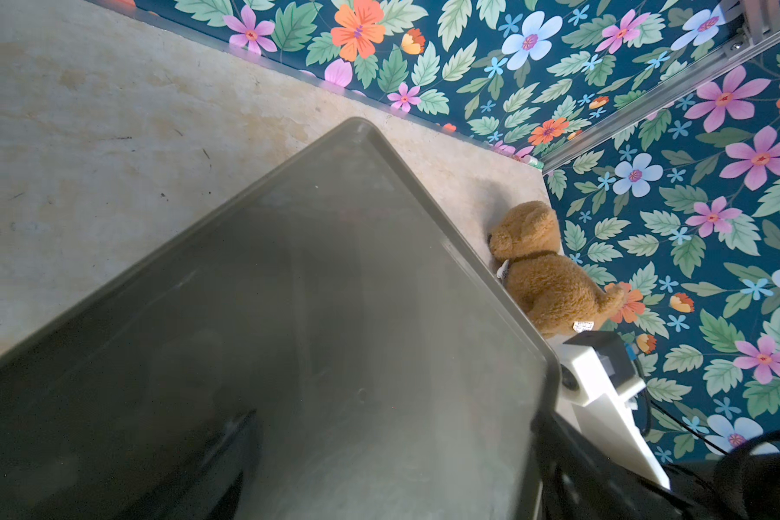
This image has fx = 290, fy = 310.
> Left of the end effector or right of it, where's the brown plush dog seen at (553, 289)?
Right.
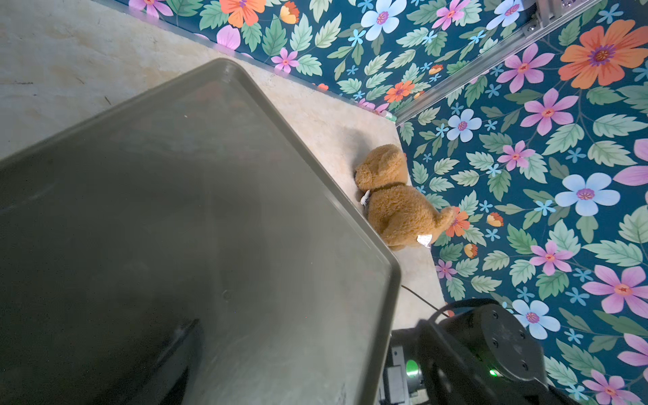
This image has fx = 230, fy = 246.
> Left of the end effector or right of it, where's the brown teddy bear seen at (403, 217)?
Right.
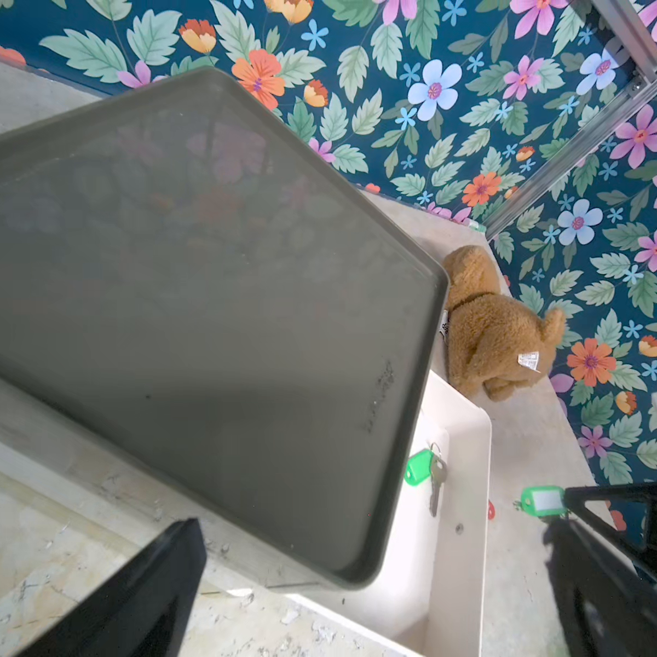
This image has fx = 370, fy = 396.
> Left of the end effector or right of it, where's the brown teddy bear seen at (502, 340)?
Right.
